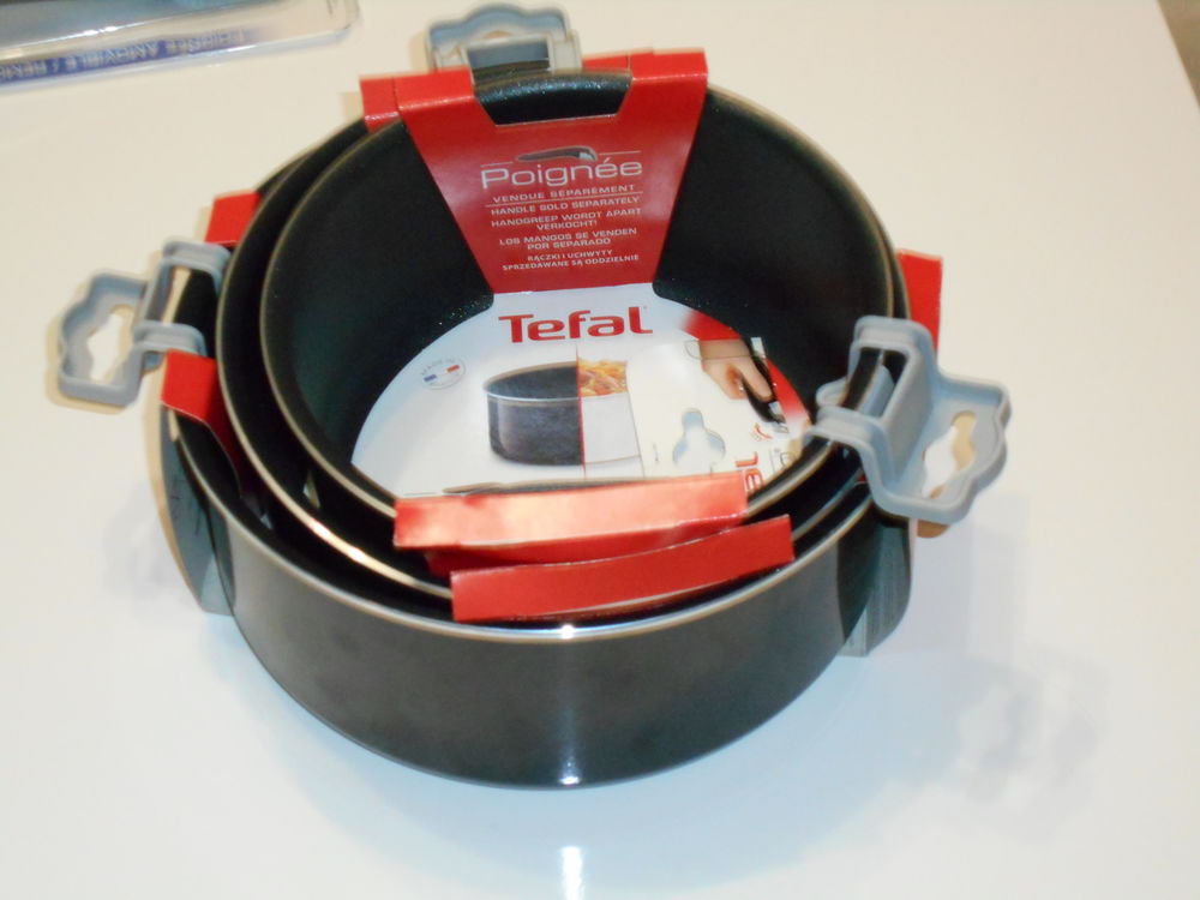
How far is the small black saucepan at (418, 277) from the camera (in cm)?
70.9
